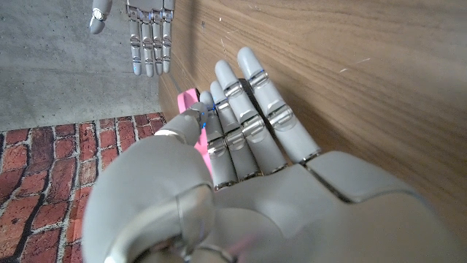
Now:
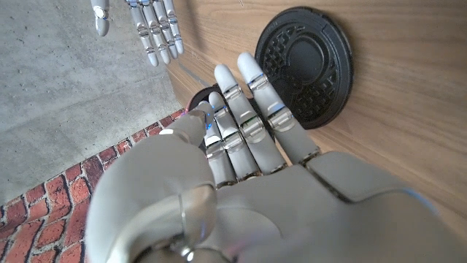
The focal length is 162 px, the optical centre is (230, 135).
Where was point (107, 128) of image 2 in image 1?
[76, 104]
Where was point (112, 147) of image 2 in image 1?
[73, 125]
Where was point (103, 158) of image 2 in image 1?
[59, 132]
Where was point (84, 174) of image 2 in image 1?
[28, 142]
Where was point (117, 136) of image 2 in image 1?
[84, 115]
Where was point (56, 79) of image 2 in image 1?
[39, 40]
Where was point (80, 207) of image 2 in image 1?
[8, 175]
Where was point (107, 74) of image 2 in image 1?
[97, 55]
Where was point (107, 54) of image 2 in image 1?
[104, 38]
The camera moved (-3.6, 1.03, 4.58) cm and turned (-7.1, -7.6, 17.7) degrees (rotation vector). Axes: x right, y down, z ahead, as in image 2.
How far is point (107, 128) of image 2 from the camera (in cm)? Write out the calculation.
Same point in image 1: (76, 104)
Lens distortion: small
Corrected for the turn = (76, 104) rotated by (7.1, 7.6, -17.7) degrees = (106, 129)
Parallax in x = 106 − 107 = -1 px, too small to triangulate
Depth by eye ≈ 78.5 cm
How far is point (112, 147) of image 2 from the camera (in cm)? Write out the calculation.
Same point in image 1: (73, 125)
Lens distortion: small
Corrected for the turn = (73, 125) rotated by (7.1, 7.6, -17.7) degrees = (111, 147)
Parallax in x = 111 − 112 = -1 px, too small to triangulate
Depth by eye ≈ 74.9 cm
